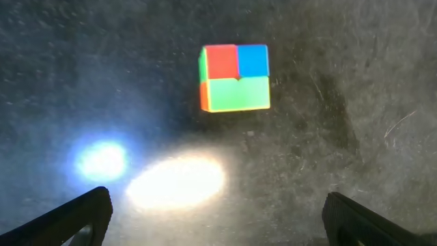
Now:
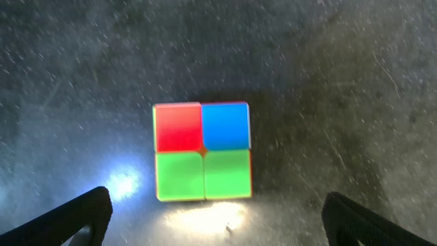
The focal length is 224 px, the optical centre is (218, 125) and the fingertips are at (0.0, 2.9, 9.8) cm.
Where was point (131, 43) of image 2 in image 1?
[165, 4]
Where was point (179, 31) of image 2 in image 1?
out of view
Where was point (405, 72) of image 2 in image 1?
[364, 30]
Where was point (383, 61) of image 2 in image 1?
[350, 22]
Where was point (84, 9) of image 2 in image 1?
out of view
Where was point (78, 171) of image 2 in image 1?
[130, 105]
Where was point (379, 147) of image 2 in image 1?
[346, 84]
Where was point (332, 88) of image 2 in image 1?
[315, 41]
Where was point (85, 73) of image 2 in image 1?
[129, 28]
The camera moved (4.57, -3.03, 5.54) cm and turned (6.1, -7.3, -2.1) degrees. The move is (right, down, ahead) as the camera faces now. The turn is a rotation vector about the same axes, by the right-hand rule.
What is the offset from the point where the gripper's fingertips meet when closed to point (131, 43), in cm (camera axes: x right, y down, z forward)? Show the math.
Same point in image 1: (165, 4)
Lens distortion: small
Without the rotation = (165, 4) rotated by (-6.1, 7.3, 2.1) degrees = (200, 34)
Parallax in x = 200 - 131 = 69 px
Pixels from centre = 200 - 218 = -18 px
Depth = (focal length · move right - pixels from centre · move ahead) / parallax = (224 · 4.57 - (-18) · 5.54) / 69 = (1023.68 - (-99.72)) / 69 = 1123.4 / 69 = 16.3 cm
Right of the camera = (x - centre x) · depth / focal length = (131 - 218) · 16.3 / 224 = -6.3 cm
Down from the camera = (y - centre y) · depth / focal length = (43 - 125) · 16.3 / 224 = -6.0 cm
Offset = (right, down, depth) - fingertips = (-6.3, -6.0, 16.3) - (0.0, 2.9, 9.8) = (-6.3, -8.9, 6.5) cm
Between the fingers? no
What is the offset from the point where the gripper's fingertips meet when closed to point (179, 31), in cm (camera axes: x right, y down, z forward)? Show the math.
Same point in image 1: out of view, so can't triangulate
Depth ≈ 16.1 cm
Right of the camera = (x - centre x) · depth / focal length = (179 - 218) · 16.1 / 224 = -2.8 cm
Down from the camera = (y - centre y) · depth / focal length = (31 - 125) · 16.1 / 224 = -6.8 cm
Offset = (right, down, depth) - fingertips = (-2.8, -6.8, 16.1) - (0.0, 2.9, 9.8) = (-2.8, -9.7, 6.3) cm
Between the fingers? no
